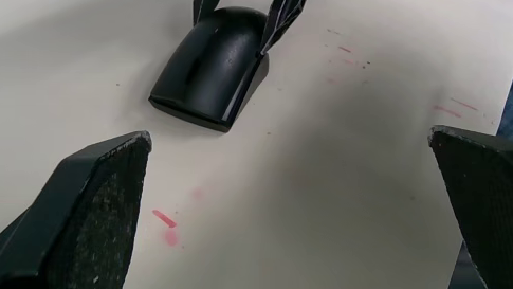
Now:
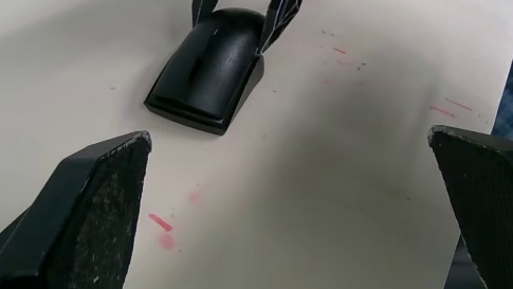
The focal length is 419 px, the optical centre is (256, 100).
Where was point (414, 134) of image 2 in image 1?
[419, 136]
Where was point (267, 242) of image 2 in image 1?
[270, 241]
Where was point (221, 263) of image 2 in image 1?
[224, 260]
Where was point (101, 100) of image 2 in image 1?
[105, 96]
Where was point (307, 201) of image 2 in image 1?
[310, 200]
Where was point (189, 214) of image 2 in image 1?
[193, 211]
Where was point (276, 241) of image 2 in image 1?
[279, 240]
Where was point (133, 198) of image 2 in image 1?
on the gripper
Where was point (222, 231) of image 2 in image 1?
[225, 228]
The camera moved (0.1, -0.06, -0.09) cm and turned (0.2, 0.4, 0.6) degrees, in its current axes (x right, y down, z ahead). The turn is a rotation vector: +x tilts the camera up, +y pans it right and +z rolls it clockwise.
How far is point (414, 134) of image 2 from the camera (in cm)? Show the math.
Same point in image 1: (419, 136)
Lens distortion: small
Corrected for the turn = (419, 136) rotated by (-0.2, -0.4, -0.6) degrees = (416, 136)
Parallax in x = 416 - 414 = 2 px, too small to triangulate
Estimated depth ≈ 30.2 cm
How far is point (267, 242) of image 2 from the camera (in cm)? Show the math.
Same point in image 1: (270, 241)
Lens distortion: small
Corrected for the turn = (270, 241) rotated by (-0.2, -0.4, -0.6) degrees = (269, 242)
Parallax in x = 269 - 267 = 2 px, too small to triangulate
Estimated depth ≈ 21.6 cm
